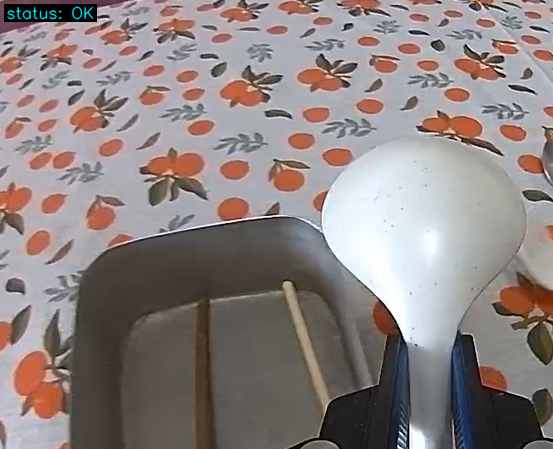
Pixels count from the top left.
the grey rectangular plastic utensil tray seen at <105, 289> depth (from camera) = 25.1 centimetres
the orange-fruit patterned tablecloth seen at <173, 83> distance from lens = 46.0 centimetres
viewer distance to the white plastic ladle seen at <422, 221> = 12.1 centimetres
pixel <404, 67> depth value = 44.0 centimetres
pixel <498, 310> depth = 25.9 centimetres
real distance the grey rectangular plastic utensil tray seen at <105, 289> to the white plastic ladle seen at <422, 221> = 18.0 centimetres
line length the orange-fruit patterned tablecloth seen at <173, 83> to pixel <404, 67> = 20.6 centimetres
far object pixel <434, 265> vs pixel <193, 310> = pixel <193, 310>
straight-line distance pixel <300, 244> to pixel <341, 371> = 6.4 centimetres
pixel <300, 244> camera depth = 25.6 centimetres
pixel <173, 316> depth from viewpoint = 28.1 centimetres
